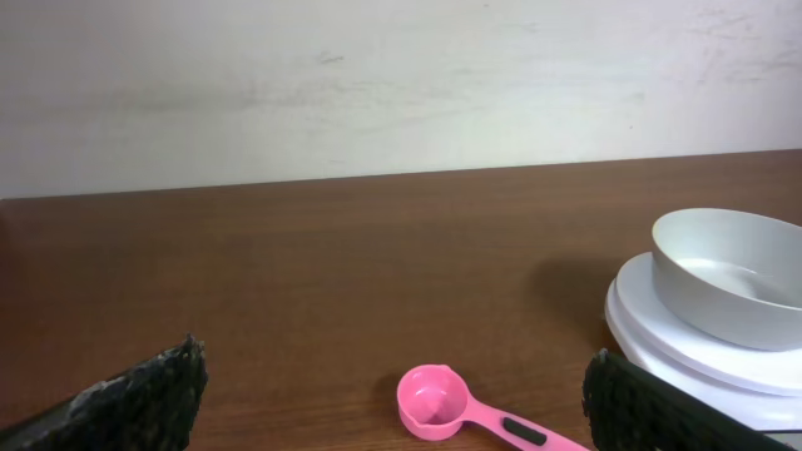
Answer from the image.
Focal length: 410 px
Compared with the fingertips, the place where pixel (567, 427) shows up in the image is lower.
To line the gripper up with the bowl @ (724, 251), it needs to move 26.2 cm right.
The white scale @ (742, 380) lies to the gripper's right.
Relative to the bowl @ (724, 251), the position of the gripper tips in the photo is lower.
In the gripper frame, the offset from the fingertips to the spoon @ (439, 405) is 2.5 cm right, 15.6 cm down and 12.1 cm forward.
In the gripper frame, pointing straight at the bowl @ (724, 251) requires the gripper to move down.
